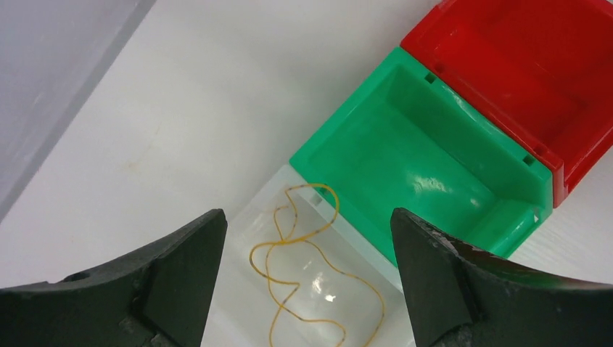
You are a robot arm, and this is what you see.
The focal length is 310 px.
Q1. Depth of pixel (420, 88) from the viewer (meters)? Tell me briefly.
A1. The range from the camera to pixel (420, 88) is 0.23 m.

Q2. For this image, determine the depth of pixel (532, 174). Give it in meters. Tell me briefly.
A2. From the lens, pixel (532, 174) is about 0.21 m away.

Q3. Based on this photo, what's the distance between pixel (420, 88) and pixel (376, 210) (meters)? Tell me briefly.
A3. distance from pixel (420, 88) to pixel (376, 210) is roughly 0.12 m

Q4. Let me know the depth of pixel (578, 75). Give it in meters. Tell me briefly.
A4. Pixel (578, 75) lies at roughly 0.27 m from the camera.

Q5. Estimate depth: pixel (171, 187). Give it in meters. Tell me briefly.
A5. From the lens, pixel (171, 187) is about 0.32 m away.

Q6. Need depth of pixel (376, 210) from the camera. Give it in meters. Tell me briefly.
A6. Pixel (376, 210) appears at a camera distance of 0.29 m.

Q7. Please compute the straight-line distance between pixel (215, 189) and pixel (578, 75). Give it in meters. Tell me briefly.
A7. Pixel (215, 189) and pixel (578, 75) are 0.35 m apart.

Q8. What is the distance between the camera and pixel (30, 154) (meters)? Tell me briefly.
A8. The camera is separated from pixel (30, 154) by 0.35 m.

